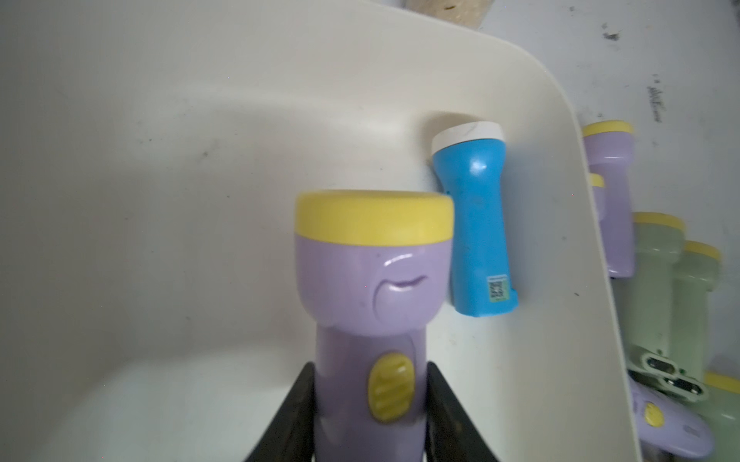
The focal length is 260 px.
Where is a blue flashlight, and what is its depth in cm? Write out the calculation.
Pixel: (474, 223)
Endpoints: (466, 123), (481, 316)
Size in the image = √((481 - 466)² + (316 - 123)²) = 194 px
Physical size ≈ 11.4 cm
Depth = focal length · physical size / size in the image = 260 · 11.4 / 194 = 15.3 cm
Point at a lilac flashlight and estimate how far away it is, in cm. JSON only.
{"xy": [372, 280], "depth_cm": 6.1}
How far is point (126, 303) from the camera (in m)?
0.13
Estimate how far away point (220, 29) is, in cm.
12.2
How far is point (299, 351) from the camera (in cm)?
15.4
